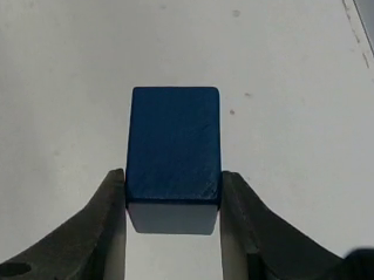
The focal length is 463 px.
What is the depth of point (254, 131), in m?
0.467
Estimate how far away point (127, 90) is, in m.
0.431
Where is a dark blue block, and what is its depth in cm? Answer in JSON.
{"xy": [174, 140], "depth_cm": 13.7}
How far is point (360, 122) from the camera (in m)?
0.511
